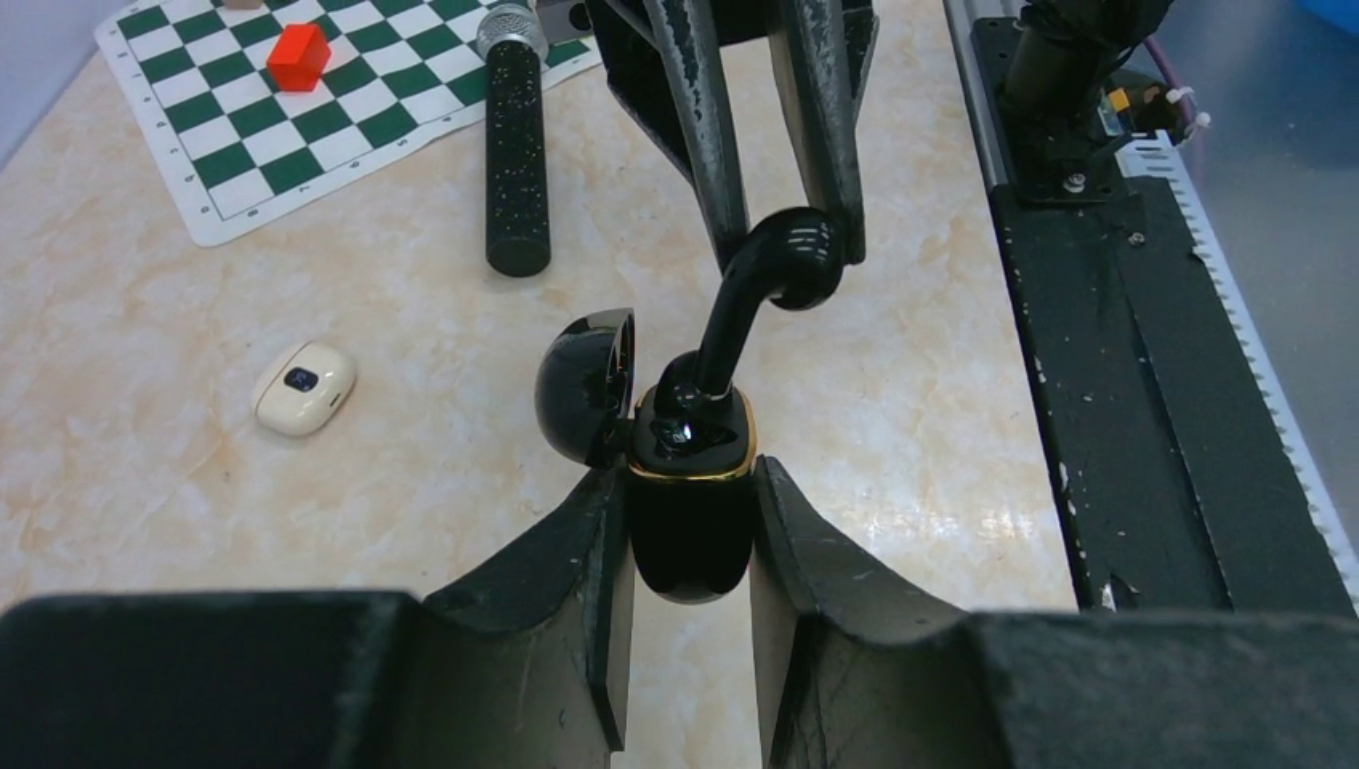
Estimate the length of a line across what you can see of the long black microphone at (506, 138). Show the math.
Actual span: about 3.7 cm
Edge pixels: (486, 139), (542, 138)
Span in the image = sqrt((542 - 486)^2 + (139 - 138)^2) = 56 px
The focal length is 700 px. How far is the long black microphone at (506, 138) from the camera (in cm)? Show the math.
Distance = focal length * actual span / span in the image = 700 * 3.7 / 56 = 46.2 cm
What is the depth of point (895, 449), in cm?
36.8
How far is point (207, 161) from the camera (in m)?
0.497
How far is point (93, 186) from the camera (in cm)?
48.9
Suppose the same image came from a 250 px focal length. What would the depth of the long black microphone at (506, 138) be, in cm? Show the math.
Distance = focal length * actual span / span in the image = 250 * 3.7 / 56 = 16.5 cm
